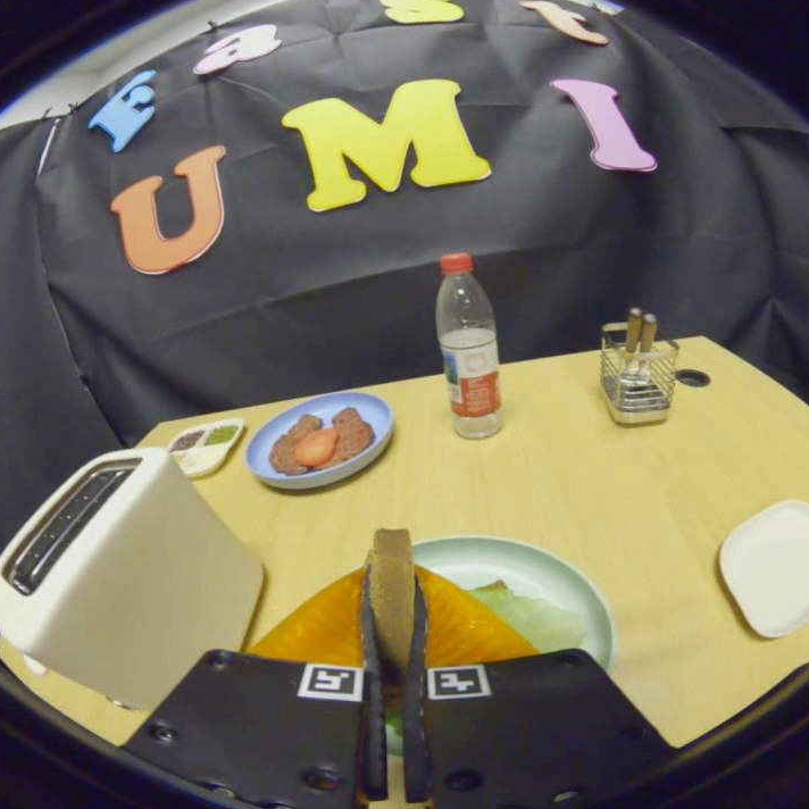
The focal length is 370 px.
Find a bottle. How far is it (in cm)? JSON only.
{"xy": [465, 313], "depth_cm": 36.4}
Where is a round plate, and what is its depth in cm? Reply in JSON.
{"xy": [319, 406], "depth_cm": 56.8}
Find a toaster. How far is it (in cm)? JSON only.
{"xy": [122, 585], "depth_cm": 13.1}
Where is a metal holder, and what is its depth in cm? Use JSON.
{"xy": [637, 375], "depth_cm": 38.3}
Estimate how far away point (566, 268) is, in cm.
63.0
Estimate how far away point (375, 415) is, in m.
0.519
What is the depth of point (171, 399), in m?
0.793
